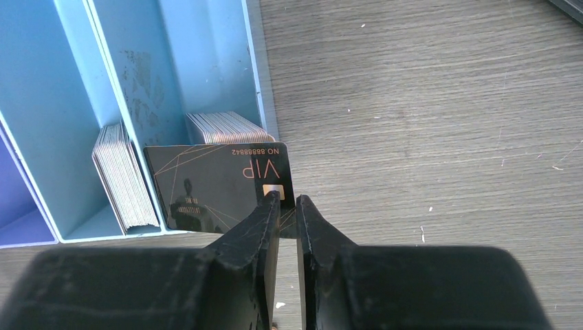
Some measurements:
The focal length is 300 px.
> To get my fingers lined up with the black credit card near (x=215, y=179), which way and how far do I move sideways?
That's 3.7 cm to the left.
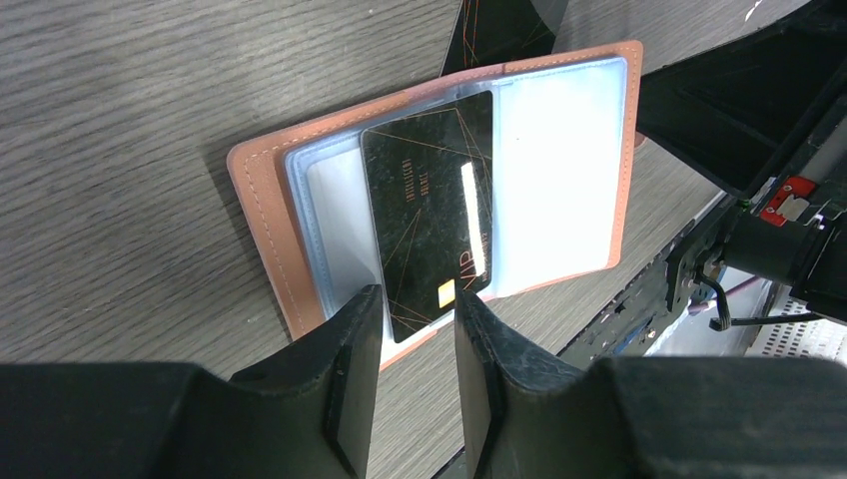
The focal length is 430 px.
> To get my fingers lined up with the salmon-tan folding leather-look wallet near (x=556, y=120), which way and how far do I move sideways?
That's 5.5 cm to the right.
